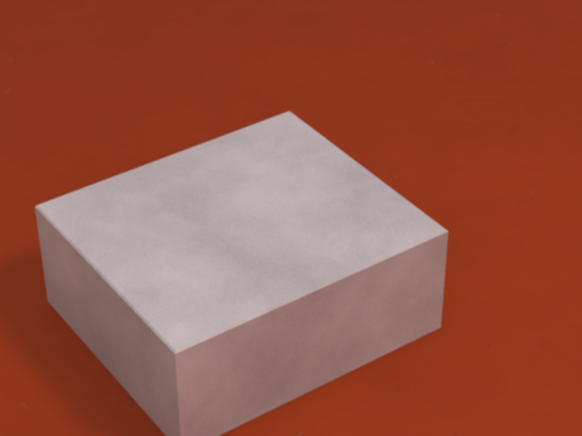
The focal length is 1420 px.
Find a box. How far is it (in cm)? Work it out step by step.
Position in the image: (241, 273)
Opposite edges: (80, 338), (421, 210)
Apparent span = sqrt((421 - 80)^2 + (338 - 210)^2) = 364 px
True span ≈ 15.8 cm
Distance from the camera = focal length * true span / apparent span = 1420 * 15.8 / 364 = 61.6 cm
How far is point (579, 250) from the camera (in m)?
0.673
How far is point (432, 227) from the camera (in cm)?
59.6
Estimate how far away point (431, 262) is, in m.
0.599
